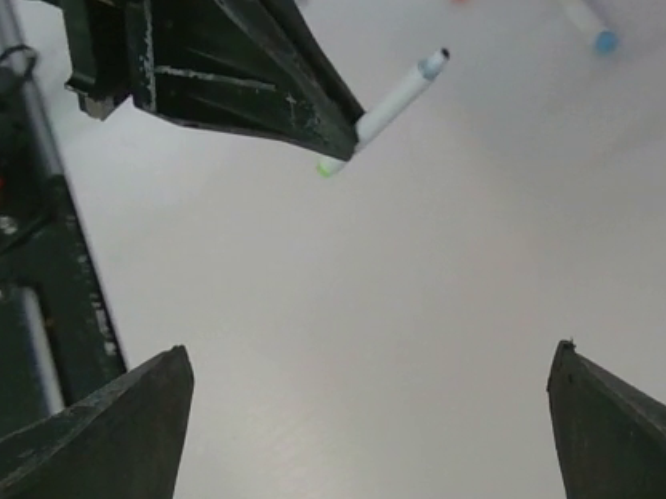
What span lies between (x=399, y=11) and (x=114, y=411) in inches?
16.77

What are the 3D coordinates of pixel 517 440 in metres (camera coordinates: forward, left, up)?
(0.328, -0.091, -0.094)

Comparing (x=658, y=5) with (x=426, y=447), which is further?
(x=658, y=5)

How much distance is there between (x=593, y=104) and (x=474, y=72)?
7.9 centimetres

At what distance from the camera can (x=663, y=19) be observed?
388 millimetres

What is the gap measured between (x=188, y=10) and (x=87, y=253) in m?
0.308

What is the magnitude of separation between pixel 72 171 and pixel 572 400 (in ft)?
1.676

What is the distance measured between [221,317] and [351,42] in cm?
21.0

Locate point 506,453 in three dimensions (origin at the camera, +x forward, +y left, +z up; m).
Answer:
(0.327, -0.085, -0.100)

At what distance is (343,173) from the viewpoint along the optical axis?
0.443 m

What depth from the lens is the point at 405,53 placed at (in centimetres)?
46.1

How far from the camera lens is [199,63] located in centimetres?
26.3

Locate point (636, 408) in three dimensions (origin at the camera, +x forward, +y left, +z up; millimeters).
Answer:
(104, -48, -25)

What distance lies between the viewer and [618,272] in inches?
13.38

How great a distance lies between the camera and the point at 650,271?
33.2cm

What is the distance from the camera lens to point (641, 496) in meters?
0.093

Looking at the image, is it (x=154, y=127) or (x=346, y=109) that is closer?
(x=346, y=109)

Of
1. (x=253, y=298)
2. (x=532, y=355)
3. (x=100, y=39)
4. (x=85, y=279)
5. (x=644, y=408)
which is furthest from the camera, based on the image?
(x=85, y=279)

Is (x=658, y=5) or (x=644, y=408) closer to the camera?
(x=644, y=408)

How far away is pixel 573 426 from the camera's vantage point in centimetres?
12.5

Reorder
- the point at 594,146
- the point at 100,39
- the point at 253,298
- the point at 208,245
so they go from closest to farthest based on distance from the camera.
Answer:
the point at 100,39 → the point at 594,146 → the point at 253,298 → the point at 208,245

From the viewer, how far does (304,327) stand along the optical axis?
40.9 centimetres

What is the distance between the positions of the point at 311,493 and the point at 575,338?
0.160 meters
